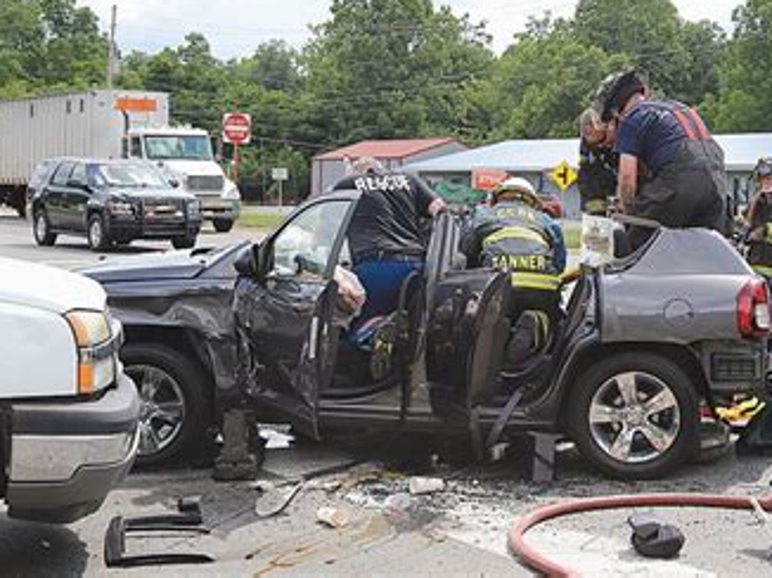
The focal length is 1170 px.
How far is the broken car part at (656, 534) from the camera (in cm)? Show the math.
Edge pixels: (629, 537), (685, 537)
Physical size ≈ 22.9 cm
Apparent size = 685 - 629 = 56 px
Depth = focal length * physical size / apparent size = 1170 * 22.9 / 56 = 478.4 cm
